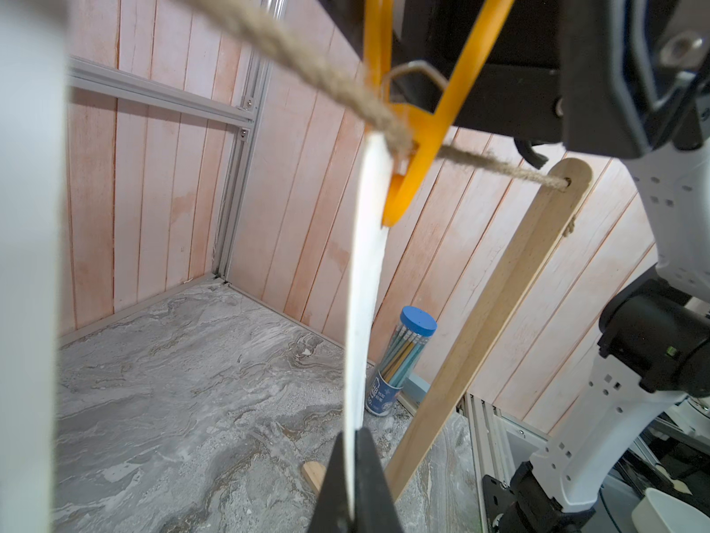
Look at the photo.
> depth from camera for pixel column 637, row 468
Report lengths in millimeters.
689 mm or so.
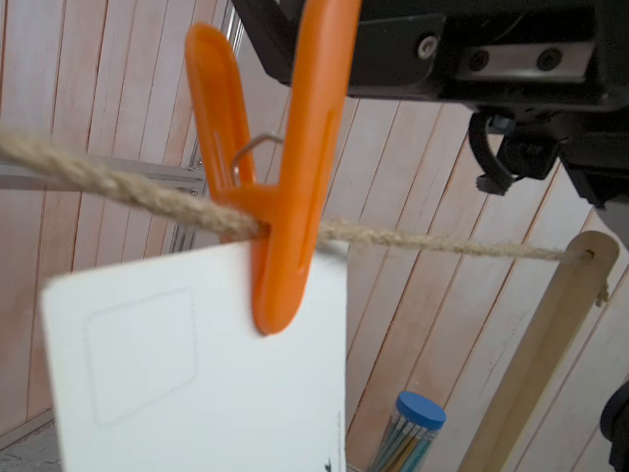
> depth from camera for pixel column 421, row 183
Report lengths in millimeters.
772 mm or so.
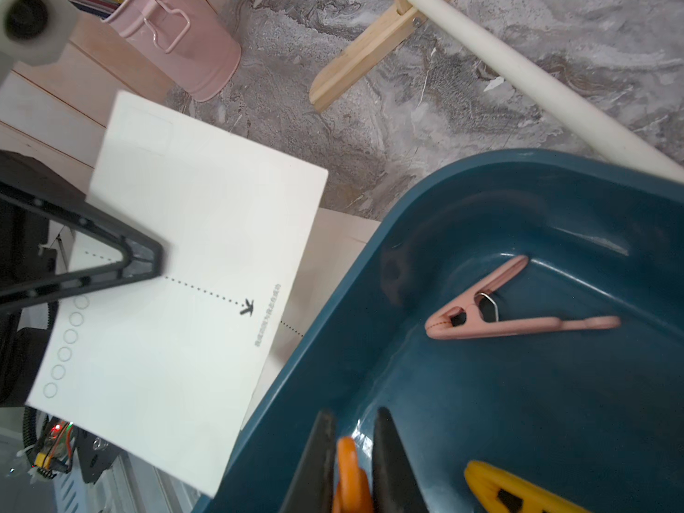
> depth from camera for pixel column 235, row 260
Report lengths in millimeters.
154 mm or so.
